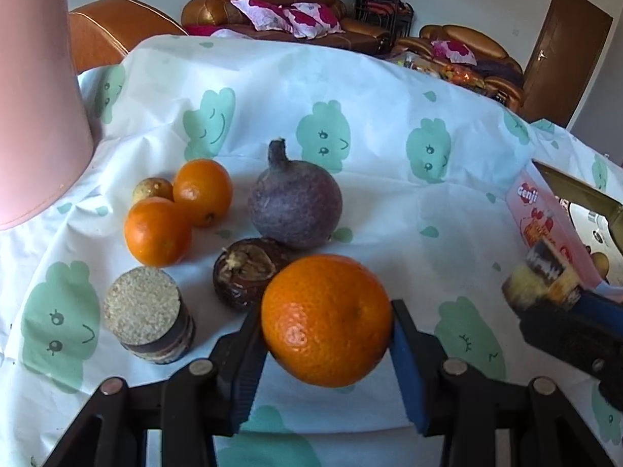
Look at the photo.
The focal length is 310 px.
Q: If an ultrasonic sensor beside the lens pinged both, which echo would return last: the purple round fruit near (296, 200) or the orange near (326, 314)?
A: the purple round fruit
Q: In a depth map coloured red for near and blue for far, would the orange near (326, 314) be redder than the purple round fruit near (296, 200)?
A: yes
